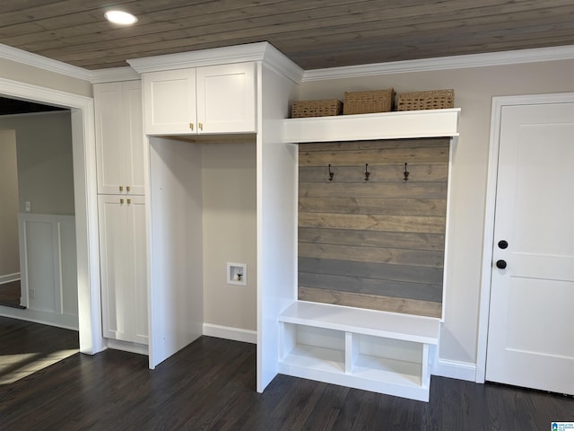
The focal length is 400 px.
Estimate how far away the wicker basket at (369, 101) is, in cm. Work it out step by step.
Opposite edges: (343, 103), (395, 99)
Physical size ~ 37.1 cm
Size in pixels = sqrt((395 - 343)**2 + (103 - 99)**2) = 52 px
Distance = focal length * physical size / size in pixels = 400 * 37.1 / 52 = 285.4 cm
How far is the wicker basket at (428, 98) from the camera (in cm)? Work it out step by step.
Opposite edges: (396, 101), (454, 98)
Physical size ~ 38.7 cm
Size in pixels = sqrt((454 - 396)**2 + (101 - 98)**2) = 58 px
Distance = focal length * physical size / size in pixels = 400 * 38.7 / 58 = 266.9 cm
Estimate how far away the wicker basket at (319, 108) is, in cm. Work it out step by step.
Opposite edges: (290, 109), (342, 107)
Physical size ~ 38.3 cm
Size in pixels = sqrt((342 - 290)**2 + (109 - 107)**2) = 52 px
Distance = focal length * physical size / size in pixels = 400 * 38.3 / 52 = 294.6 cm
